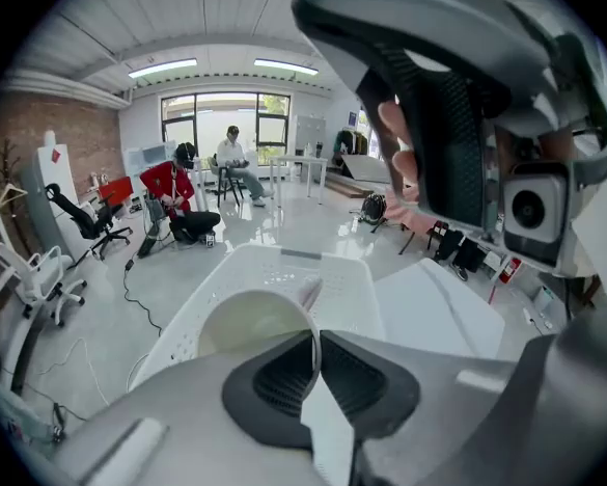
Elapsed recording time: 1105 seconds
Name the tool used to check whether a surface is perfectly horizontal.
A spirit level
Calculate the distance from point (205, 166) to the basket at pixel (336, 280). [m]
5.04 metres
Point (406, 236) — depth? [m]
1.86 metres
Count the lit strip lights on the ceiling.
There are two lit strip lights on the ceiling.
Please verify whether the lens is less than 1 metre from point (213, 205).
no
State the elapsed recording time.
The elapsed recording time is 1105 seconds.
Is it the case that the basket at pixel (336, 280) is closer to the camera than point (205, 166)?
yes
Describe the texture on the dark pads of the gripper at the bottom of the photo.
The dark pads have a fine, ridged or grid-like texture.
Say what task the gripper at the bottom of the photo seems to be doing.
It seems to be holding a pale, round-rimmed object over a white basket, either picking it up or putting it in.
